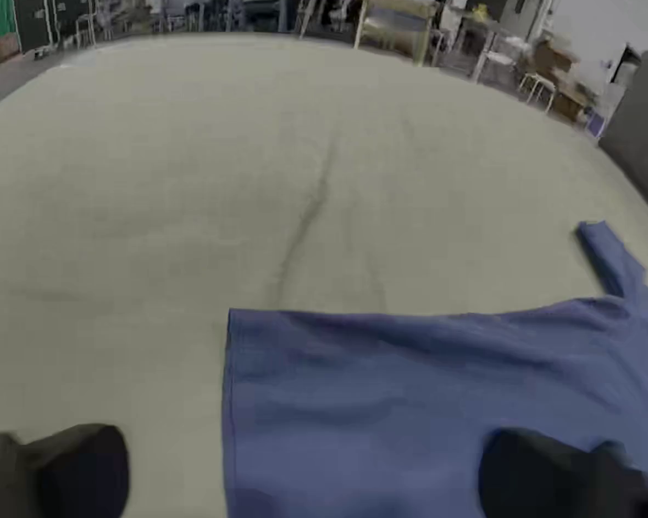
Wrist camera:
**How far does point (x=216, y=57) lie from the point of view of this shot?
Options: 31.7 cm | 261.1 cm | 129.3 cm | 64.1 cm**
64.1 cm

**Looking at this photo, what's the depth of point (x=276, y=130)?
Options: 74.7 cm | 40.5 cm | 254.7 cm | 138.0 cm**
40.5 cm

**Which is further off, point (x=282, y=371) or point (x=262, y=250)?
Options: point (x=262, y=250) | point (x=282, y=371)**
point (x=262, y=250)

